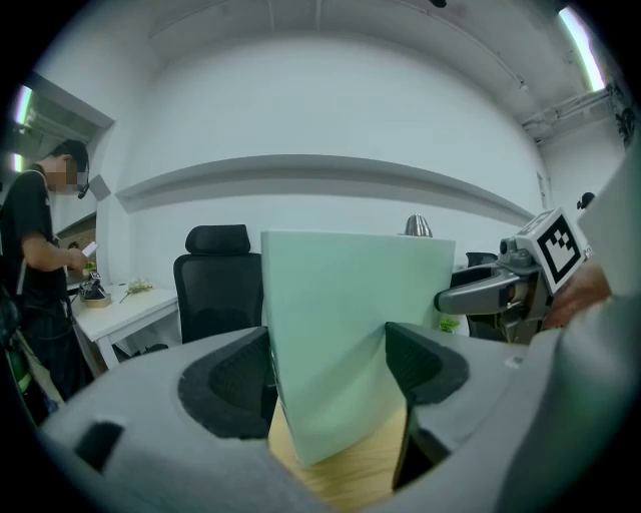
The distance between the lens and the spot at column 289, row 196 is 79.4 cm.
A straight line from the spot at column 231, row 312 to the spot at column 245, row 205 would be 57.4 cm long.
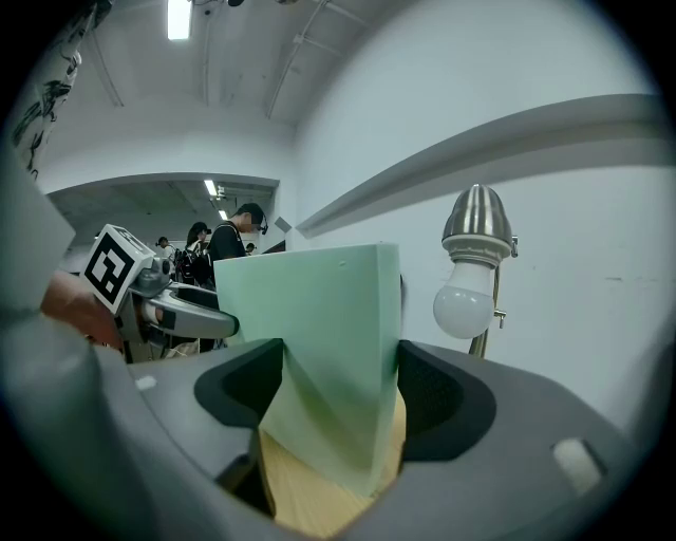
The distance between the lens and the spot at column 256, row 225 is 113.1 cm.
A straight line from the board at pixel column 334, row 349 to the white bulb at pixel column 464, row 301 would be 9.3 cm long.
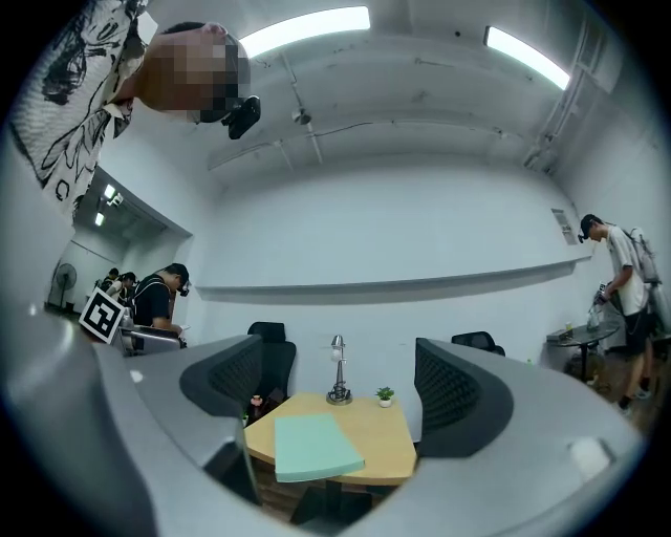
The distance between the lens and the spot at column 305, row 221 is 154.5 cm.
A straight line from the spot at column 339, row 404 to the spot at column 310, row 124 would be 237.2 cm long.
